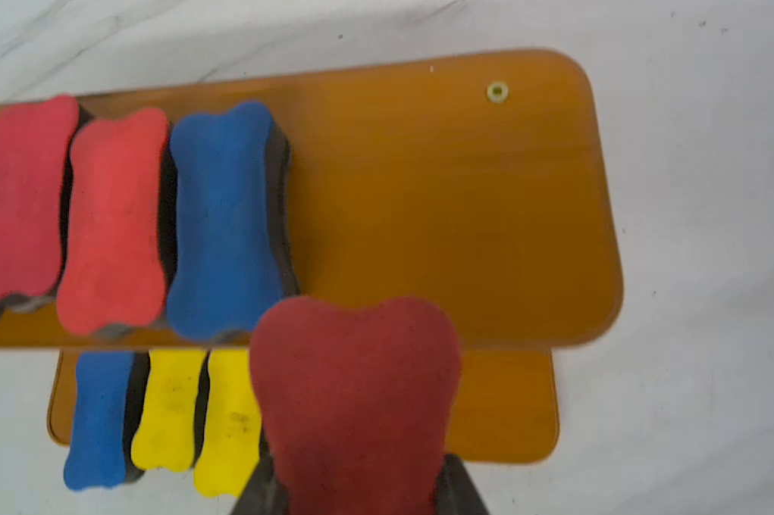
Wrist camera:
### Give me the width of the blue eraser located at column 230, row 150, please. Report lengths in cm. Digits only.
3.4

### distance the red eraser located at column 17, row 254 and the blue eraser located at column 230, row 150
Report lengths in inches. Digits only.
3.2

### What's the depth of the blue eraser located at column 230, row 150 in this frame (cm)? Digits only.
17.0

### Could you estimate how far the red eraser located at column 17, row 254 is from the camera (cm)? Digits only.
17.3

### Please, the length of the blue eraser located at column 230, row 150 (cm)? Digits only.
6.8

